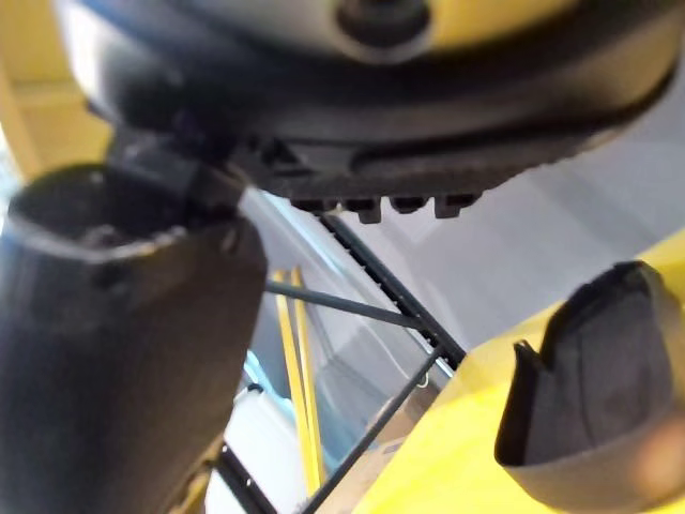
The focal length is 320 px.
Is point 617,475 in excess of 340 millimetres from the lens?
1. No
2. Yes
1
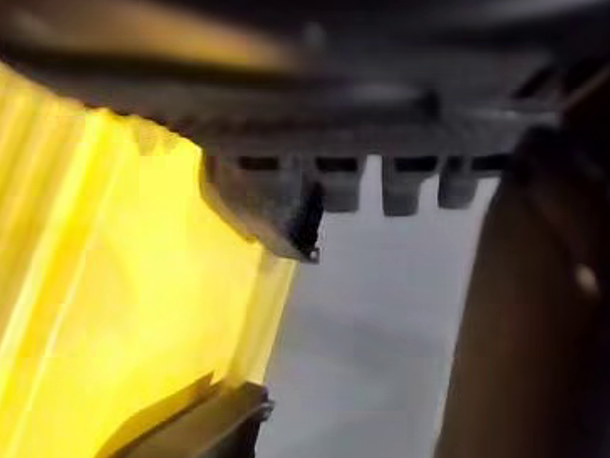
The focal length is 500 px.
Is point 465,158 in excess of 61 millimetres from the lens?
1. Yes
2. No
1
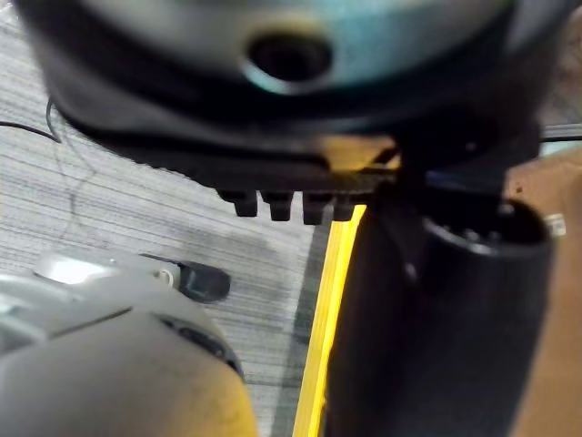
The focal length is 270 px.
Is point 189,249 in excess of 370 millimetres from the lens?
1. Yes
2. No
1
